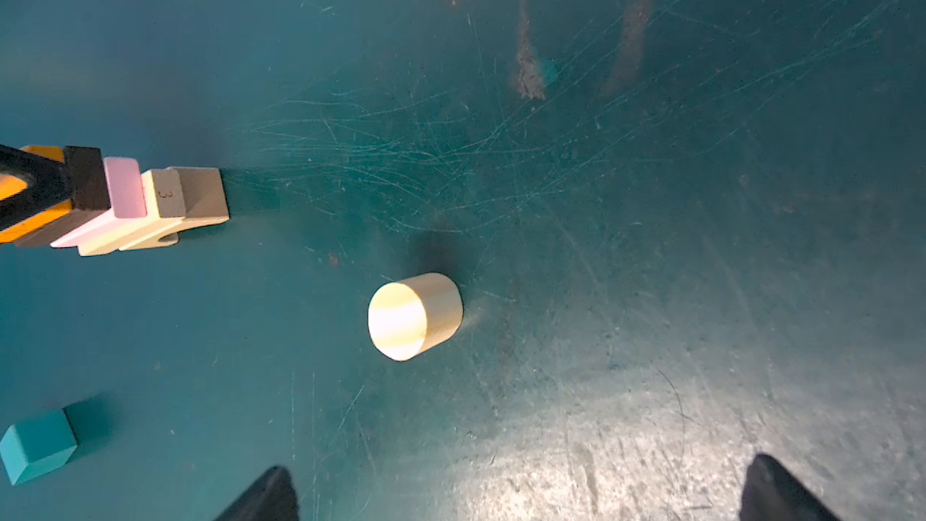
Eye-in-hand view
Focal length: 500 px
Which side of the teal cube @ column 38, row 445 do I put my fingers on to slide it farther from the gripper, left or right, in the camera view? right
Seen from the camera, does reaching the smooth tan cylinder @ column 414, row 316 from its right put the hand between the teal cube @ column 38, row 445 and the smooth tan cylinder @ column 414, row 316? no
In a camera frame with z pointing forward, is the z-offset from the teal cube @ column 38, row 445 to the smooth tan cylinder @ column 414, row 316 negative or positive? negative
